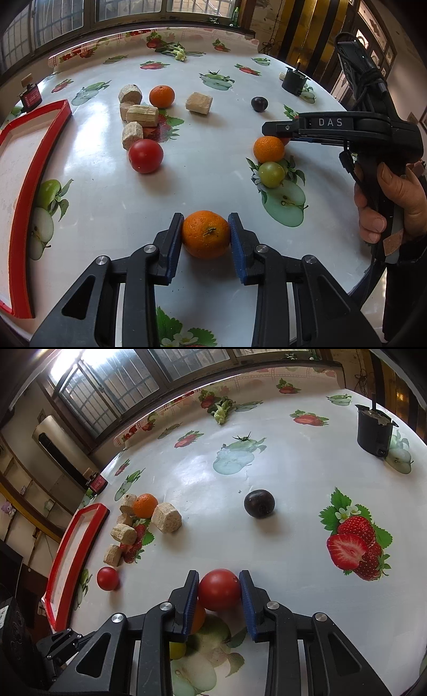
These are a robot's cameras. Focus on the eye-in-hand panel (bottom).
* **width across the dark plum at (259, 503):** 3 centimeters
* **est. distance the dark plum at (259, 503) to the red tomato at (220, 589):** 8 centimeters
